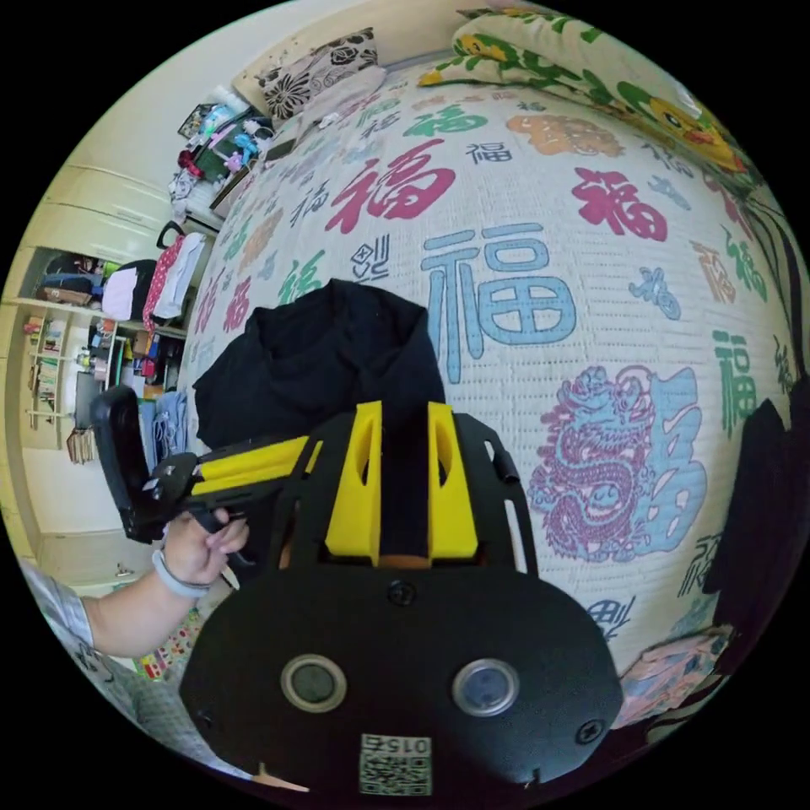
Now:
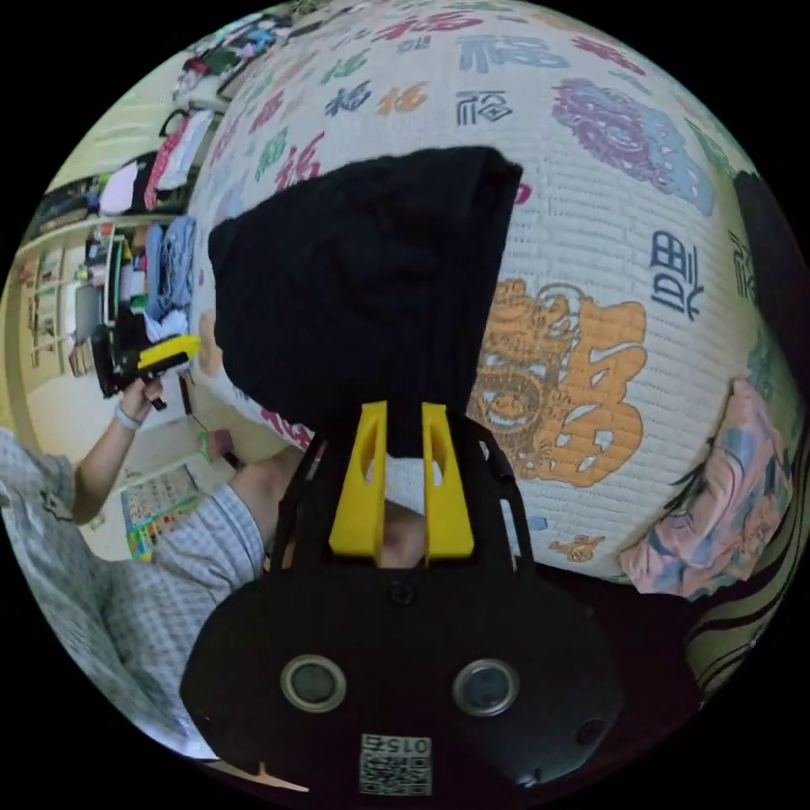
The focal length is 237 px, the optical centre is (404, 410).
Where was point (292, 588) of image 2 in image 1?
on the gripper
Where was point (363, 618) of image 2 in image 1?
on the gripper
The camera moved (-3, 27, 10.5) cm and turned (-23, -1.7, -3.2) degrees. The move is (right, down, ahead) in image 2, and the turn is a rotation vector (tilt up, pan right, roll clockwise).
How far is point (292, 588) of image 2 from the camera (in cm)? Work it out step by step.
Match in image 1: it moves with the camera, so can't triangulate
Depth by eye ≈ 4.3 cm
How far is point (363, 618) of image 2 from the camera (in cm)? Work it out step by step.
Match in image 1: it moves with the camera, so can't triangulate
Depth by eye ≈ 3.9 cm
